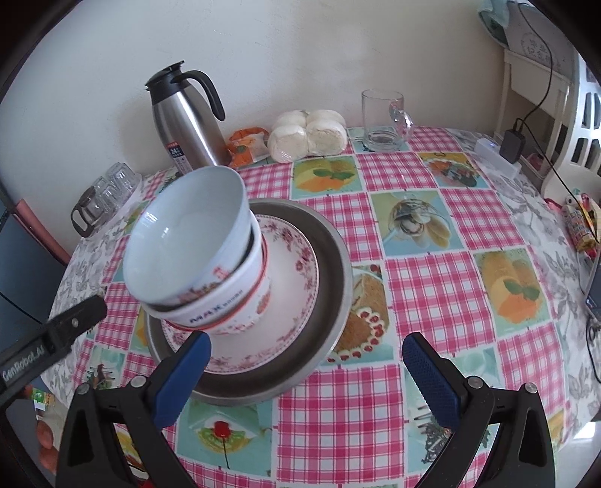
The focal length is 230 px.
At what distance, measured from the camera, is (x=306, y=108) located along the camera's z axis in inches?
18.47

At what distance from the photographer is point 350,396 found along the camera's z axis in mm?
192

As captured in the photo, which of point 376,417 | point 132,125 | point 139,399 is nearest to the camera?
point 139,399

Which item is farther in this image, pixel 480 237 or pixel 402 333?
pixel 480 237

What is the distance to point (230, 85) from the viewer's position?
404 millimetres

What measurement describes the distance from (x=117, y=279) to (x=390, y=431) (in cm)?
49.9

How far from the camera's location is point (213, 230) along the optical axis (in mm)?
161

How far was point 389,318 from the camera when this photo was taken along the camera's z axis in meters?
0.227

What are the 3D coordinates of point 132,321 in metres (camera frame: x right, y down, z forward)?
(-0.274, 0.091, 0.283)

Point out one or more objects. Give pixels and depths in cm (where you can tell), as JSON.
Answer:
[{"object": "glass mug", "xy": [382, 120]}, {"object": "steel pan", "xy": [338, 270], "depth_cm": 20.1}, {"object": "floral plate", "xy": [296, 270], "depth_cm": 23.6}, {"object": "red band", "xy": [233, 307]}, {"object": "pale blue bowl", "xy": [180, 244], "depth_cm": 16.3}]

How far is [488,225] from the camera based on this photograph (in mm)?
262

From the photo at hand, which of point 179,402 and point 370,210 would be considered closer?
point 179,402

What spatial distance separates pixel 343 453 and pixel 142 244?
25.7 cm

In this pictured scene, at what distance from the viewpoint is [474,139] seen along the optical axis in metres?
0.388

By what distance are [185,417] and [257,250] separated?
218mm

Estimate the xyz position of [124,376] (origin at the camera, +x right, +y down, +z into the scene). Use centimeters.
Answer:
(-26.4, 16.5, 23.0)

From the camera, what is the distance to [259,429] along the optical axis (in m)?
0.185

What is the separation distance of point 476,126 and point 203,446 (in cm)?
88.3
